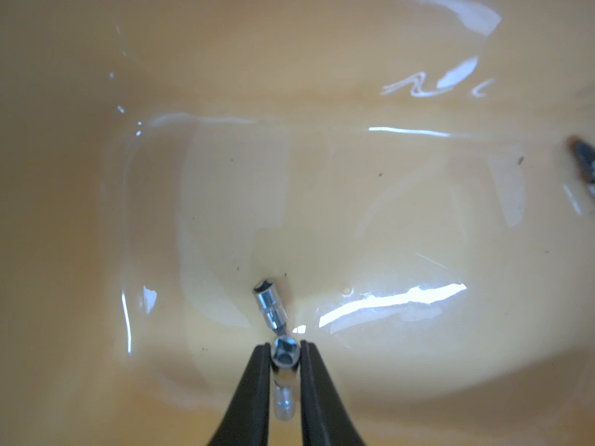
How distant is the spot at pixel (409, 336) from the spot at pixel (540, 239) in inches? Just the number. 2.5
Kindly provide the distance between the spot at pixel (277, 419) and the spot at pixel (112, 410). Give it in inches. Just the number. 3.1
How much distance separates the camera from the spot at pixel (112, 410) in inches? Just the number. 4.5
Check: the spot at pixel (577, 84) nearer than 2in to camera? no
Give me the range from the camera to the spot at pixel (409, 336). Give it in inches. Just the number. 4.7
